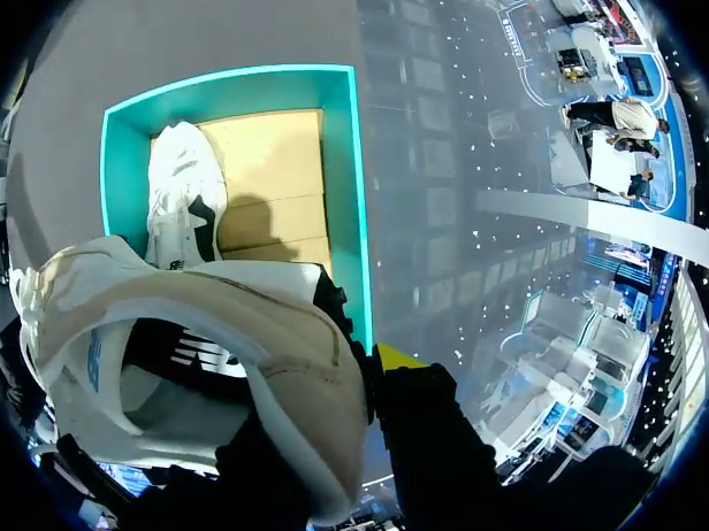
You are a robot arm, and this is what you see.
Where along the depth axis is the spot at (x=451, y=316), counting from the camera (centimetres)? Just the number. 56.1
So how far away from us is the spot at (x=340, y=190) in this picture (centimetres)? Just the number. 30.1
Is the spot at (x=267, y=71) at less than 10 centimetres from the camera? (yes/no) No.
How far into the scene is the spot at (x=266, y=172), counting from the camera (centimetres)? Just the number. 32.9
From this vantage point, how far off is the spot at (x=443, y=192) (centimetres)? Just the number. 45.7
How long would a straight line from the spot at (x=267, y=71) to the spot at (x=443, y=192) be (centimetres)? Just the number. 39.0
